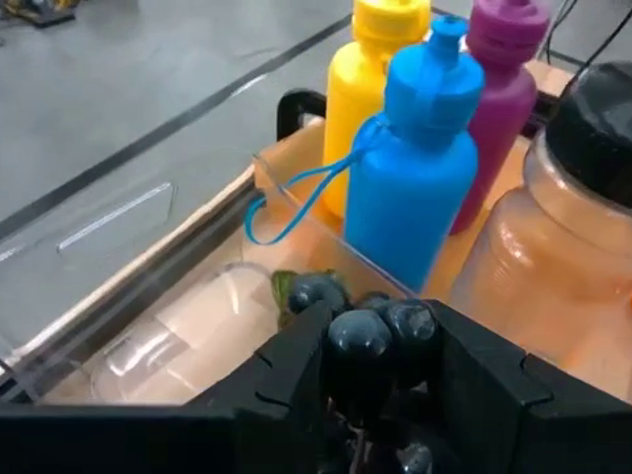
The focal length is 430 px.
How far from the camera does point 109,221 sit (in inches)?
9.88

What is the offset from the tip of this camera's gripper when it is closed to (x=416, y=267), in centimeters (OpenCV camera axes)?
(5.0, 0.0, 16.6)

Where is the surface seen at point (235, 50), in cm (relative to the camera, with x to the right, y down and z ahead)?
(-40.5, -93.7, 217.1)

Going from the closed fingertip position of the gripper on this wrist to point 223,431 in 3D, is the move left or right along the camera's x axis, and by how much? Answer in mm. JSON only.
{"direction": "left", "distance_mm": 24}

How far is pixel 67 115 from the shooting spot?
181.2 centimetres

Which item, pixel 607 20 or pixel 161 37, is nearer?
pixel 161 37

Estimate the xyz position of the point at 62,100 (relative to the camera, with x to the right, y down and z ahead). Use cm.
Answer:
(-108.1, -58.2, 187.4)

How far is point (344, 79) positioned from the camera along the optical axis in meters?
0.281

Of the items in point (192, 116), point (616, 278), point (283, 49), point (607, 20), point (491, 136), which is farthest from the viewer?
point (607, 20)

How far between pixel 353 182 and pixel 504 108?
0.118 meters

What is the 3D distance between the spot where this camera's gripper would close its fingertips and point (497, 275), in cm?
12.1

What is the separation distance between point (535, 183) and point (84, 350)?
0.286 metres

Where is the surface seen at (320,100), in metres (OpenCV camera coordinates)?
(0.005, -0.134, 0.421)

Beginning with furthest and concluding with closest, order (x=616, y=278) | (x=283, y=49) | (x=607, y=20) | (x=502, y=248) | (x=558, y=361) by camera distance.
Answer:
(x=607, y=20) → (x=283, y=49) → (x=558, y=361) → (x=502, y=248) → (x=616, y=278)

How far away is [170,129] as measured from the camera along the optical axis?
177.4cm

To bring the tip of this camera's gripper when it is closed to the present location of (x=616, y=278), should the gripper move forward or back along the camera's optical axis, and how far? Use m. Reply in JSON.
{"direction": "forward", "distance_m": 0.062}

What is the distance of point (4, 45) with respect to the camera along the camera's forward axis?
2126mm

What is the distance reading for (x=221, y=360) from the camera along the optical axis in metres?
0.292

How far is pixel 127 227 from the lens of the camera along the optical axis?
261 millimetres

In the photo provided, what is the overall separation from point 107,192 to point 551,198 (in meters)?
1.623

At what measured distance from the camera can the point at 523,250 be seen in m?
0.186

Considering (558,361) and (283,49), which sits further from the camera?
(283,49)

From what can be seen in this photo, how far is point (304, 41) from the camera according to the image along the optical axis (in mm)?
2253

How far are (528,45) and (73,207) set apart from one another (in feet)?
5.184

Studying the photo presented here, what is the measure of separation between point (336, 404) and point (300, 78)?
2.105m

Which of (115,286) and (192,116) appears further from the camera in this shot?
(192,116)
